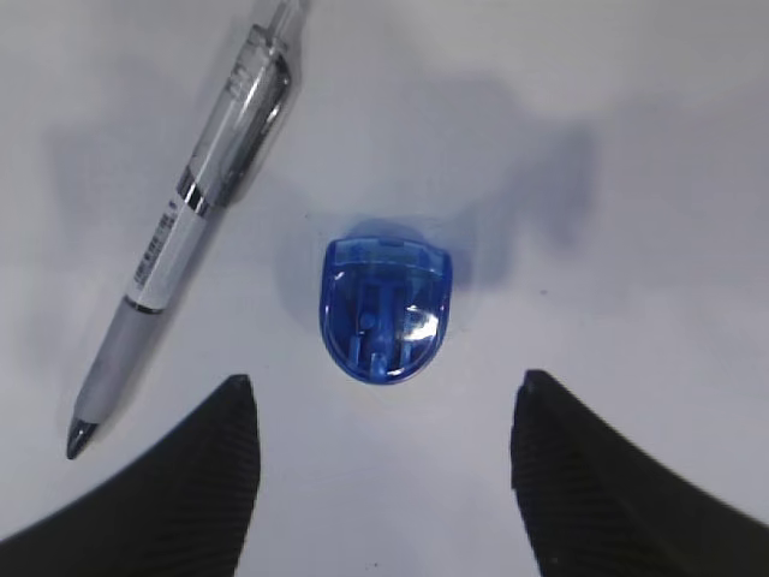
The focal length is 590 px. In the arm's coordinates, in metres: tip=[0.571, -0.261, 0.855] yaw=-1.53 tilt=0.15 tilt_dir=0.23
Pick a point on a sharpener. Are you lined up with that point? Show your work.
Sharpener: pixel (385, 308)
Spot straight below the gripper: (382, 312)
Gap right in the image ≈ 0.001 m
Gap up in the image ≈ 0.001 m
Image right, in the arm's axes = (cos(yaw), sin(yaw)) = (cos(-1.53), sin(-1.53)) = (0.041, -0.999)
Image up, in the arm's axes = (-sin(yaw), cos(yaw)) = (0.999, 0.041)
Move = gap right * image right + gap up * image up = 0.001 * (0.041, -0.999) + 0.001 * (0.999, 0.041) = (0.001, -0.001) m
New position = tip + move = (0.571, -0.261) + (0.001, -0.001) = (0.572, -0.262) m
Length of the move = sqrt(0.001^2 + (-0.001)^2) = 0.001 m
Lined up (within 0.02 m)? 0.001 < 0.02, so yes
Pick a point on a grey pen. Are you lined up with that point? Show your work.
Grey pen: pixel (194, 230)
Spot straight below the gripper: (382, 312)
Gap right in the image ≈ -0.053 m
Gap up in the image ≈ 0.021 m
Image right, in the arm's axes = (cos(yaw), sin(yaw)) = (cos(-1.53), sin(-1.53)) = (0.041, -0.999)
Image up, in the arm's axes = (-sin(yaw), cos(yaw)) = (0.999, 0.041)
Move = gap right * image right + gap up * image up = -0.053 * (0.041, -0.999) + 0.021 * (0.999, 0.041) = (0.019, 0.054) m
New position = tip + move = (0.571, -0.261) + (0.019, 0.054) = (0.590, -0.207) m
Length of the move = sqrt(0.019^2 + 0.054^2) = 0.057 m
Lined up (within 0.02 m)? 0.057 >= 0.02, so no
